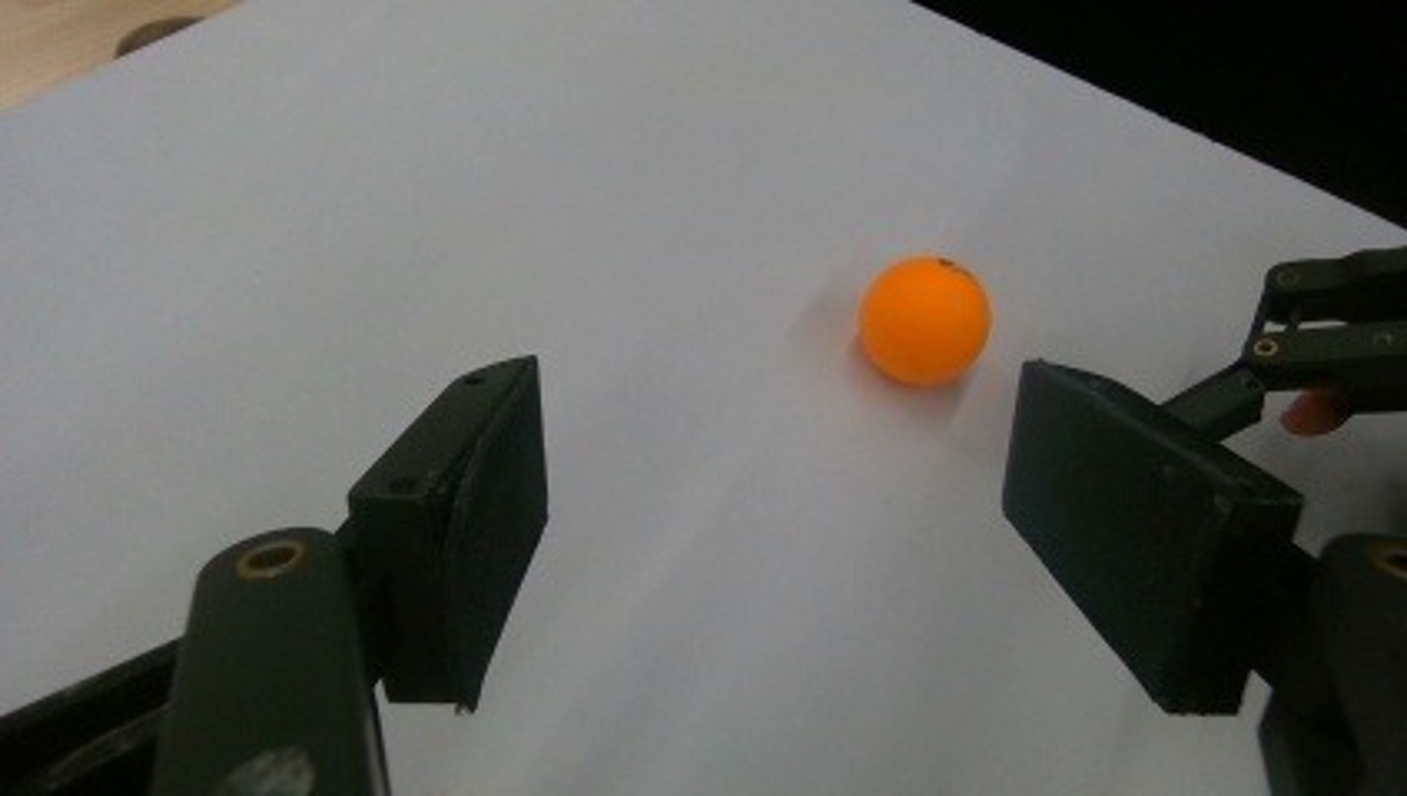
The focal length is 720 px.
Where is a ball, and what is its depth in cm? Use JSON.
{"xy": [924, 320], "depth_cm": 21.3}
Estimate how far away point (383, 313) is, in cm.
22.0
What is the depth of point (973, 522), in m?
0.216
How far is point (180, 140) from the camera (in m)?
0.242
